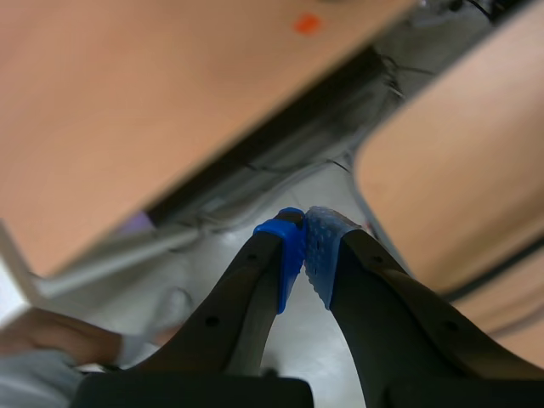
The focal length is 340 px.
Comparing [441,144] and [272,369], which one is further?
[272,369]

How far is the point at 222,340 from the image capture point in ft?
0.210

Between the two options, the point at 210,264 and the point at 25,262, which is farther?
the point at 210,264

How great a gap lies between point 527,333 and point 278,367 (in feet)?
3.195

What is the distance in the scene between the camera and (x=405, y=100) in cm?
32.9

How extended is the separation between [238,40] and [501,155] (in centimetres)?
29.7

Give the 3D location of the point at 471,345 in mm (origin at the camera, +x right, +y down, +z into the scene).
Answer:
(36, 25, 61)

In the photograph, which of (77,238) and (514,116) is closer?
(514,116)

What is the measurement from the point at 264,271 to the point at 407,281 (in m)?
0.035

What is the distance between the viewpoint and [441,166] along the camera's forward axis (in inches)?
12.98

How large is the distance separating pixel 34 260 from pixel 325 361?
0.948m

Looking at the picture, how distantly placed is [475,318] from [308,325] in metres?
0.845

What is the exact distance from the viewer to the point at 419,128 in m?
0.330

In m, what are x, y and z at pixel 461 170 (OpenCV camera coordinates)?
(0.184, -0.039, 0.326)

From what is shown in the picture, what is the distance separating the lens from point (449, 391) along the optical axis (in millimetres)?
45

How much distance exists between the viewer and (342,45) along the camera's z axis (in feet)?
1.154

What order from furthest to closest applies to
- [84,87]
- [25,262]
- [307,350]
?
[307,350] → [25,262] → [84,87]

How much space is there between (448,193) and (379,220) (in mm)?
71

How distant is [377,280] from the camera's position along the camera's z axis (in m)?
0.082

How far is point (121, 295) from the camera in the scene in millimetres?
1245

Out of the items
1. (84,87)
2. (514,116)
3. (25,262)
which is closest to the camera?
(514,116)

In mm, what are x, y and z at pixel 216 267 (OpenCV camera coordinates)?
(-203, 197, 1162)

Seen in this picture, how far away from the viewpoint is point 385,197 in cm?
34.6
